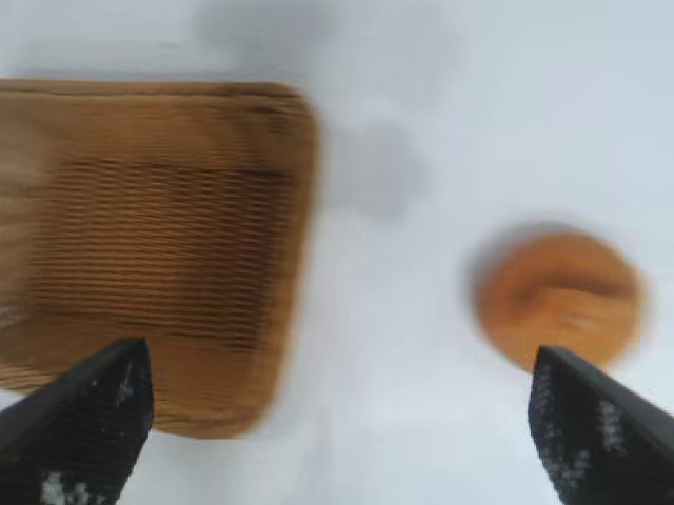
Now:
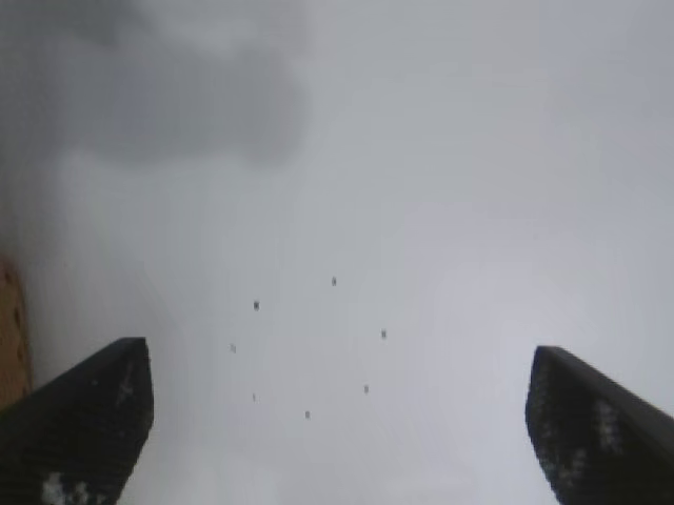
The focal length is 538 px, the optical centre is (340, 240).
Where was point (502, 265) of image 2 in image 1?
out of view
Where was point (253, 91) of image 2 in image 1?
out of view
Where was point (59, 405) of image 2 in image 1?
on the gripper
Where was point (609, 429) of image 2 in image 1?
on the gripper
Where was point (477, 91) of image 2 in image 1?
out of view
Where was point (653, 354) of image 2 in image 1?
out of view
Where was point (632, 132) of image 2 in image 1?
out of view
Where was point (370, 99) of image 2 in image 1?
out of view
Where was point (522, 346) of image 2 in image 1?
out of view
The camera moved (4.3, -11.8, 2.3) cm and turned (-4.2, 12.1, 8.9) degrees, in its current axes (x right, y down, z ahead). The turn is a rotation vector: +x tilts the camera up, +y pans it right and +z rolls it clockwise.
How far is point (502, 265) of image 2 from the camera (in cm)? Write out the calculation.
Match in image 1: out of view, so can't triangulate
Estimated depth ≈ 32.0 cm
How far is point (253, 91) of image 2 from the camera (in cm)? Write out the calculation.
Match in image 1: out of view, so can't triangulate
Estimated depth ≈ 32.0 cm
